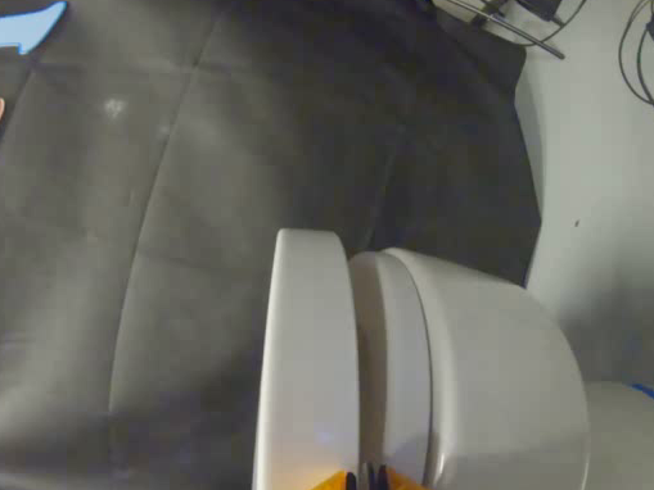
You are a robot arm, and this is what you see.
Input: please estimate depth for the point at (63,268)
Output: about 67.6 cm
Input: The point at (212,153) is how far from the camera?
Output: about 70.5 cm
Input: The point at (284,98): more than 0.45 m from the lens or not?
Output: yes
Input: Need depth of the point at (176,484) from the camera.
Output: about 67.7 cm
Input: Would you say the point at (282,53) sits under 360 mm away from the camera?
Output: no
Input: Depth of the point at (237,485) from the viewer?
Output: about 69.1 cm
